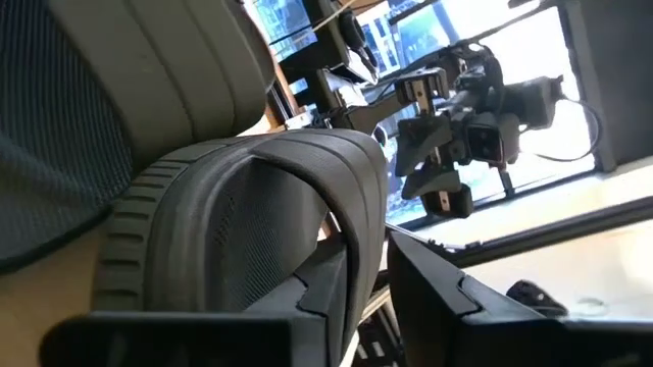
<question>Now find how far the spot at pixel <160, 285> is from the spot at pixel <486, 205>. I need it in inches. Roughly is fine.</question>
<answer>135 inches</answer>
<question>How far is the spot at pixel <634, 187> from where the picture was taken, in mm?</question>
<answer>2650 millimeters</answer>
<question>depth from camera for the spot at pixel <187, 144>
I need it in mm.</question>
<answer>121 millimeters</answer>
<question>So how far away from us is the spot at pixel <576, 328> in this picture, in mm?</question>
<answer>35 millimeters</answer>
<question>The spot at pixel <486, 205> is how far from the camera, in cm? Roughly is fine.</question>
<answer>316 centimeters</answer>
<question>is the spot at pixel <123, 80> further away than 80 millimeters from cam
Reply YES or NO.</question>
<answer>YES</answer>
